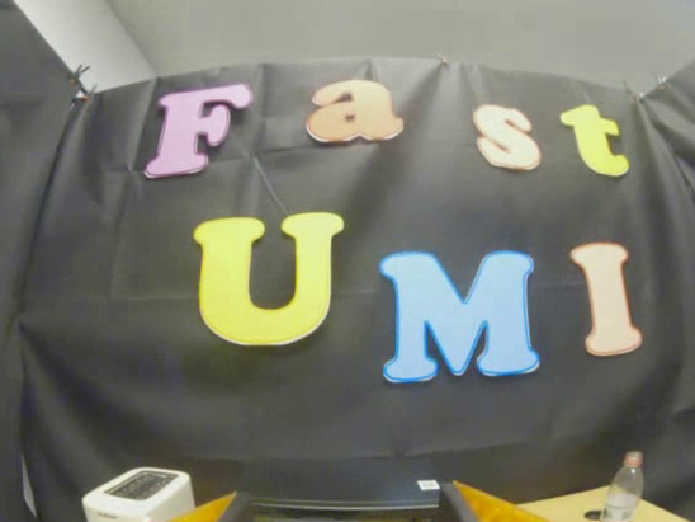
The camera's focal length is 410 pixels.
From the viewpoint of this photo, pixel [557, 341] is 844 millimeters away.
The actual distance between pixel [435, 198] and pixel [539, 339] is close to 450 millimeters.
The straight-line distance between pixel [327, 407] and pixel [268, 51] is 2601 millimeters.
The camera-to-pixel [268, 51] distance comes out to 2403 millimeters.
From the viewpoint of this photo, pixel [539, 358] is 832 millimeters away.
